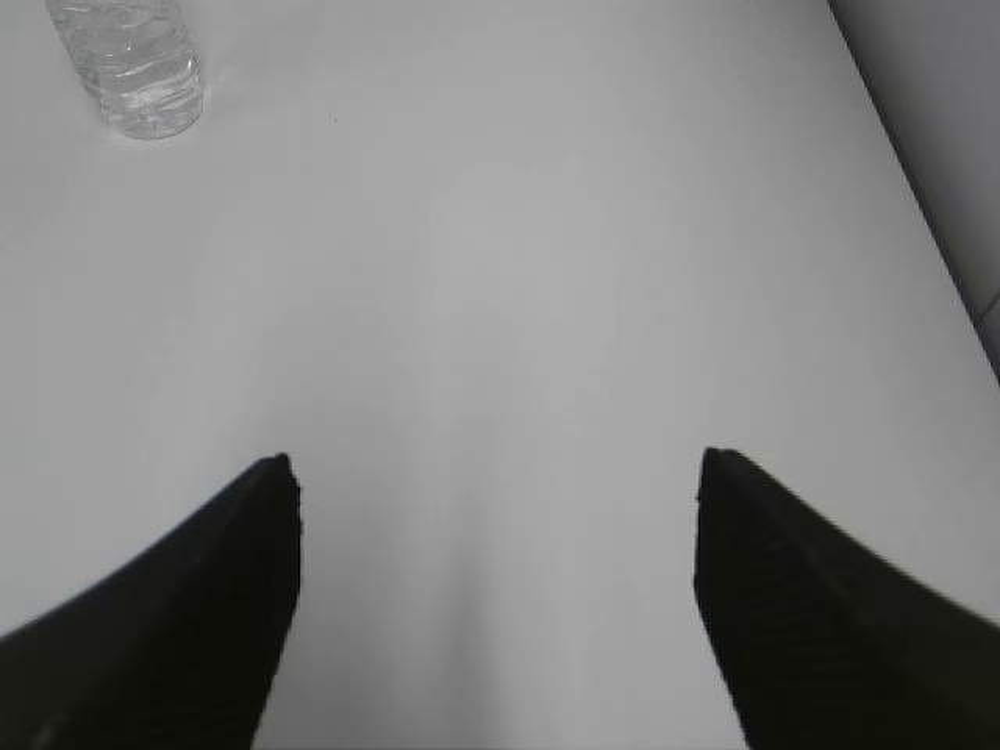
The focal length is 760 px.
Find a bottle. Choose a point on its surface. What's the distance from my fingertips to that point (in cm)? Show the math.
Where the fingertips would meet: at (496, 507), depth: about 12.1 cm
Bottle: at (133, 64), depth: about 46.1 cm
Forward = object depth - fingertip depth = 46.1 - 12.1 = 34.0 cm
Right of the fingertips: about -21.9 cm
Down from the fingertips: about -19.3 cm
Total distance = sqrt(forward^2 + right^2 + down^2) = sqrt(34.0^2 + (-21.9)^2 + (-19.3)^2) = 44.8 cm
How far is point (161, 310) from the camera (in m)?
0.426
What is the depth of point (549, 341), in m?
0.432
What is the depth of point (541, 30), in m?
0.596
